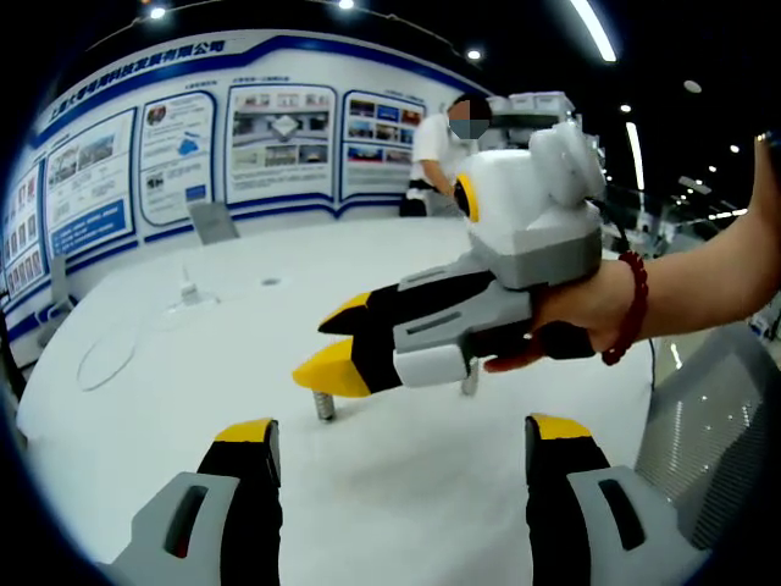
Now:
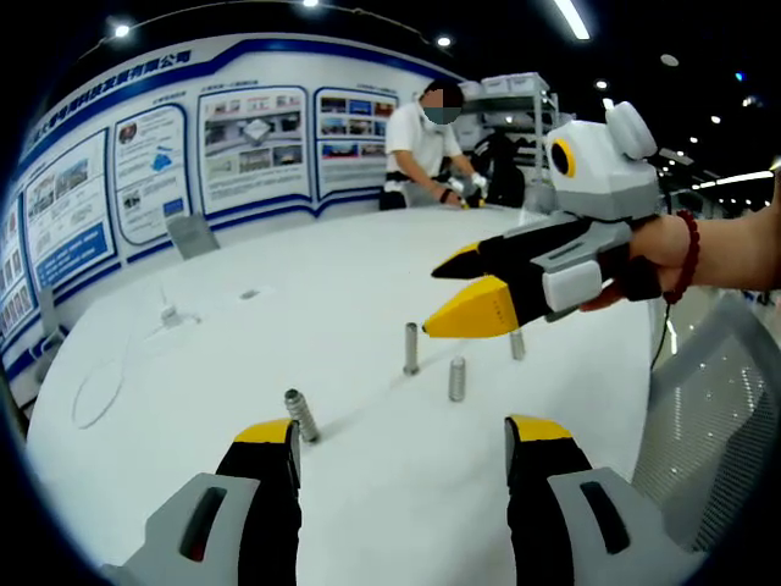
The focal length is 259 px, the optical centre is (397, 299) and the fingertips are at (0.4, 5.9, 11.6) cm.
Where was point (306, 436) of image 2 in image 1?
[323, 414]
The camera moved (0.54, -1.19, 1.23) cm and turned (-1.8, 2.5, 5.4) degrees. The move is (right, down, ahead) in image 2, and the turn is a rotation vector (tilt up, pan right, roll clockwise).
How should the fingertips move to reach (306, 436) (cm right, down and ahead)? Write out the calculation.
Same point in image 1: (323, 414)
Lens distortion: too large to triangulate
Depth ≈ 18.4 cm
Right of the camera ≈ -7.5 cm
Down from the camera ≈ 11.4 cm
Offset = (right, down, depth) - fingertips = (-7.5, 11.4, 18.4) - (0.4, 5.9, 11.6) = (-7.9, 5.5, 6.8) cm
Between the fingers? no
